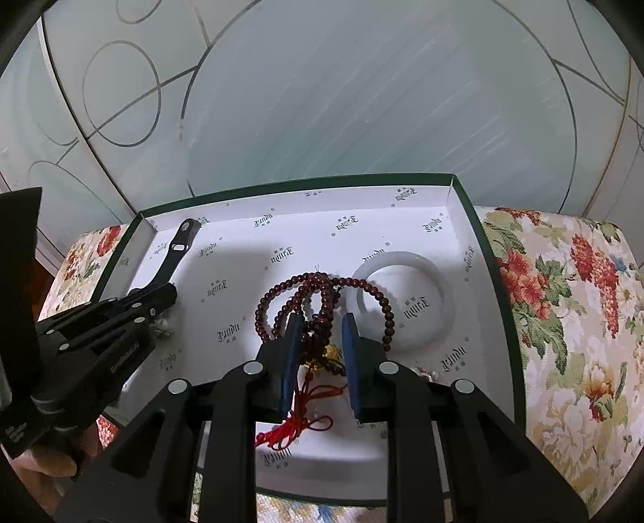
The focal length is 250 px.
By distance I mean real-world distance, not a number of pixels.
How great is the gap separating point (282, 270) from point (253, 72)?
174 mm

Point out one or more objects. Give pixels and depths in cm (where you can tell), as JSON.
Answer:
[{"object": "floral cushioned seat", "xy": [563, 314]}, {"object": "red tassel", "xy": [298, 423], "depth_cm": 11.3}, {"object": "box", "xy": [478, 257], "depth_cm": 14.0}, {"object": "dark red bead bracelet", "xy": [318, 298]}, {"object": "pale jade bangle", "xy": [399, 302]}]

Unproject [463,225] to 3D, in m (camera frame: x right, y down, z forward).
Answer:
(0.105, -0.025, 0.163)

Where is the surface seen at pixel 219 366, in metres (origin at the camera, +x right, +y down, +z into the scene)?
(-0.070, 0.072, 0.147)

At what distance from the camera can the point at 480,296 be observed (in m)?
0.14

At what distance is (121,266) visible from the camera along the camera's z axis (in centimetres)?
20.2

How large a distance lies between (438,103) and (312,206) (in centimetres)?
14.8

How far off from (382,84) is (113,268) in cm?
31.0

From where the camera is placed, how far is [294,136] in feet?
0.71

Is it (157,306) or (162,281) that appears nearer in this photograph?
(157,306)

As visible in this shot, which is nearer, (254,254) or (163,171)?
(254,254)

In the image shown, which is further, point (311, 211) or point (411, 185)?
point (311, 211)

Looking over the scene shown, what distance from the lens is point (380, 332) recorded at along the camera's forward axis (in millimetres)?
143

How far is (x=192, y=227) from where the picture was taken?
227 mm

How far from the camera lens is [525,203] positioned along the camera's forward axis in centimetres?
22.4

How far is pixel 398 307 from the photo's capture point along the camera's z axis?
0.15 meters

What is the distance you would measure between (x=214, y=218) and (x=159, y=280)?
83 mm

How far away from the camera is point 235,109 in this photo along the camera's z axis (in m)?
0.19
